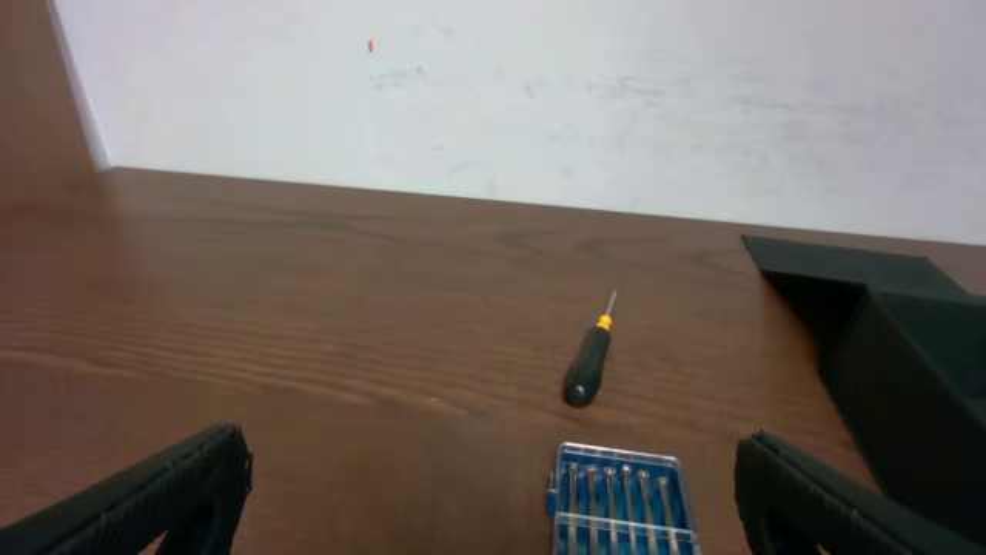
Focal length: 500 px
The off-center distance of the screwdriver at x=583, y=378 from the gripper centerline is 5.8 centimetres to the right.
Counting only the direction the gripper points, the screwdriver at x=583, y=378 is ahead of the jaw tips by 20.0 centimetres.
